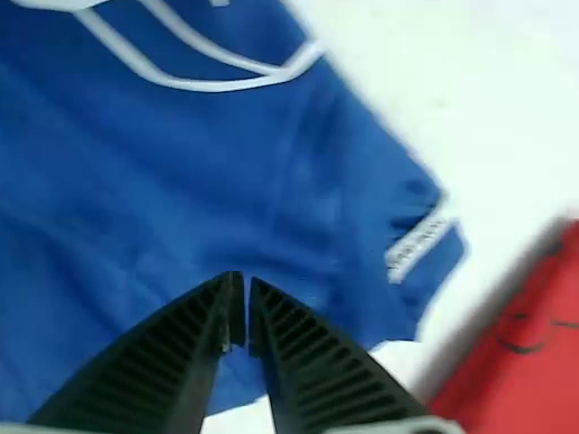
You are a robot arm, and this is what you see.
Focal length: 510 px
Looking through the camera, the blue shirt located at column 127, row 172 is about 18.6 cm away.
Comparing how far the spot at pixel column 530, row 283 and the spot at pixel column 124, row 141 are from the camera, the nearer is the spot at pixel column 124, row 141.
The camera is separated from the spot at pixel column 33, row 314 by 19.5 cm.
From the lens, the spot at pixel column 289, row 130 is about 19.0 cm away.
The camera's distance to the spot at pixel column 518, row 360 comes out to 20.6 cm.
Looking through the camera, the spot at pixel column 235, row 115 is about 18.6 cm away.
